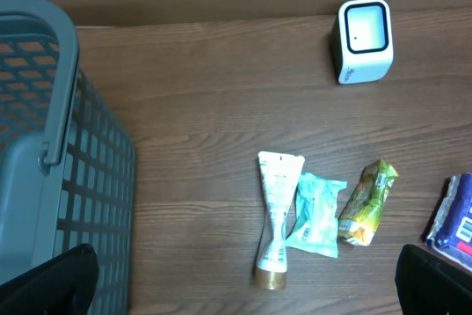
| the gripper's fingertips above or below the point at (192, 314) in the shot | above |
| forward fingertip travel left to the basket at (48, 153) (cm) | 13.5 |
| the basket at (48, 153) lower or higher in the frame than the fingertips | higher |
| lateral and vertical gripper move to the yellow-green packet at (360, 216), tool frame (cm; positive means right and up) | (17.7, -19.0) |
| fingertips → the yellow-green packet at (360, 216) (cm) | 37.7 |
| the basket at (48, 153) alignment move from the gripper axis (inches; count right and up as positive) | (-6.1, -0.9) |
